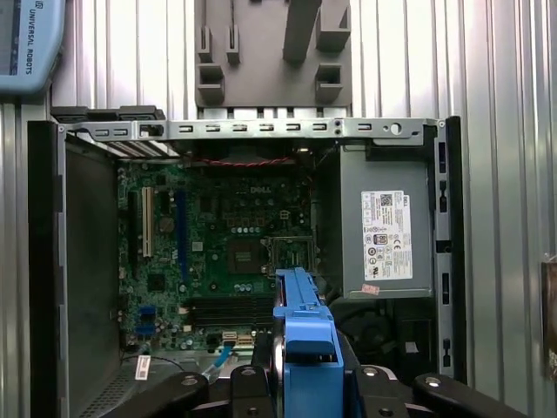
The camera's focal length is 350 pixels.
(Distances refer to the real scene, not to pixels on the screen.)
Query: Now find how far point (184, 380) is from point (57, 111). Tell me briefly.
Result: Close to 29.0 cm.
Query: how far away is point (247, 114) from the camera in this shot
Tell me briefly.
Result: Around 45.8 cm.
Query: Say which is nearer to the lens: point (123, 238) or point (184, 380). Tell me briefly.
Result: Point (184, 380) is nearer.
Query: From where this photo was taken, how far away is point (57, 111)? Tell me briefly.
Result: Depth: 29.7 cm.
